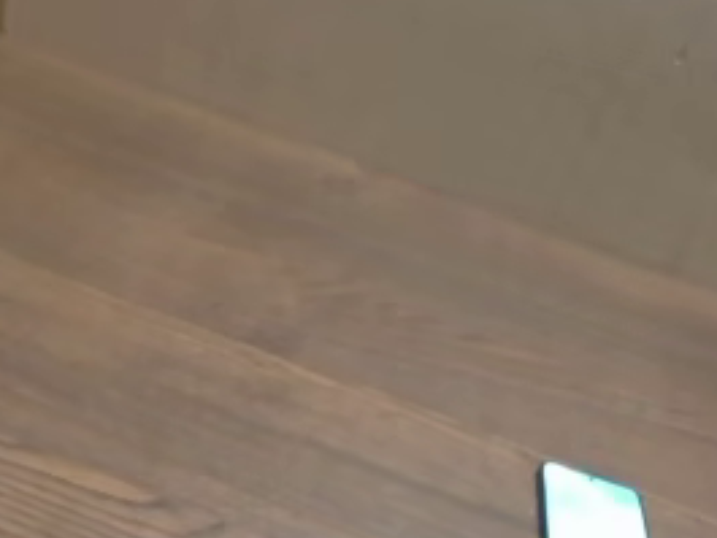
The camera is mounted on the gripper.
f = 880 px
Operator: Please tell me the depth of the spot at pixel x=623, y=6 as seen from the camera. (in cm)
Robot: 87 cm
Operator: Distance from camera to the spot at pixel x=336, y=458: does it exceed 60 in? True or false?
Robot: false
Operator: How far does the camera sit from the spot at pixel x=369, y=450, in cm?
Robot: 62 cm
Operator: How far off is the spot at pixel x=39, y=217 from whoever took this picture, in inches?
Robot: 28 in
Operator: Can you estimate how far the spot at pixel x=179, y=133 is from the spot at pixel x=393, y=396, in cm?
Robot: 39 cm
